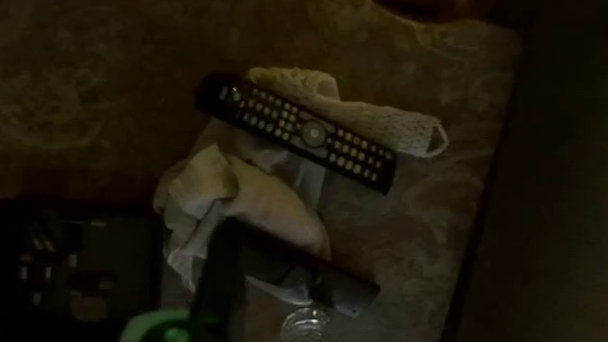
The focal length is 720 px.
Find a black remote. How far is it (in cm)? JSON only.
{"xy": [235, 100], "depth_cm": 68.2}
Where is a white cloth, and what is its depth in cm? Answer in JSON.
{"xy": [243, 180], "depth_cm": 68.0}
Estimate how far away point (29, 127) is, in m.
0.736
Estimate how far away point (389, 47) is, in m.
0.714
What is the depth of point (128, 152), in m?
0.747
